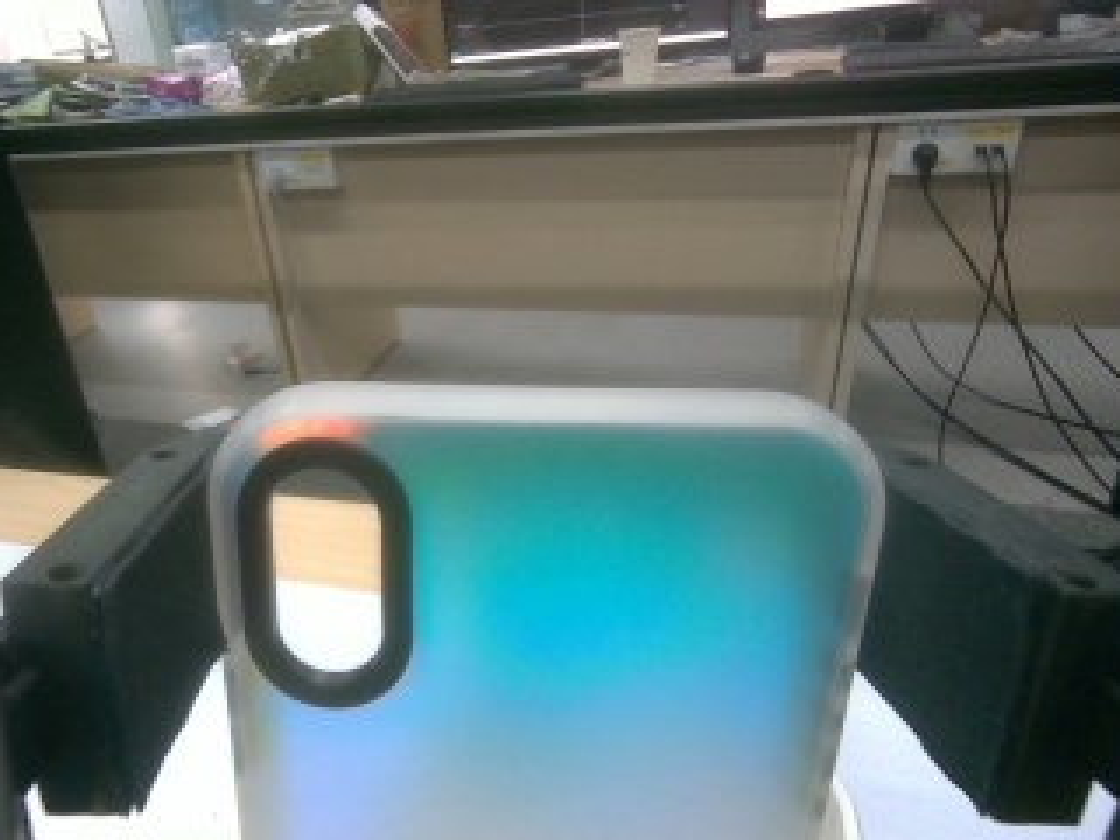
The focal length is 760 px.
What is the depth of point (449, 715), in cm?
7.8
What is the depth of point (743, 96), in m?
1.137
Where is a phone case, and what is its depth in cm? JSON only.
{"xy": [554, 614], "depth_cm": 7.4}
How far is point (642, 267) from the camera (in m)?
1.496
